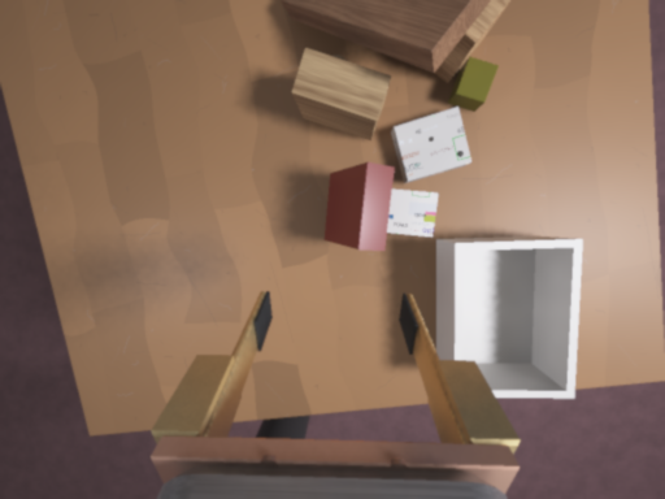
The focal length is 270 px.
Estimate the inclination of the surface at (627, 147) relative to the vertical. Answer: approx. 90 degrees
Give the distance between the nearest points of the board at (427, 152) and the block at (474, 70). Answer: approx. 0.3 inches
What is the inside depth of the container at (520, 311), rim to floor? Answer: approx. 1.9 inches
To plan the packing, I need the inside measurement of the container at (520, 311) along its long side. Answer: approx. 5.2 inches
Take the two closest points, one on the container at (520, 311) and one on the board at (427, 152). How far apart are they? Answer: approx. 2.7 inches
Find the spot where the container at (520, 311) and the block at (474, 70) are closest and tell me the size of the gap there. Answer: approx. 5.2 inches
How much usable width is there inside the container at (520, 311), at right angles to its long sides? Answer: approx. 3.7 inches
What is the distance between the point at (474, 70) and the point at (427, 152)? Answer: approx. 3.3 inches
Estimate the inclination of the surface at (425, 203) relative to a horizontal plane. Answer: approx. 0 degrees
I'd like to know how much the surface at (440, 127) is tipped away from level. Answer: approx. 0 degrees
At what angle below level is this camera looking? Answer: approx. 83 degrees
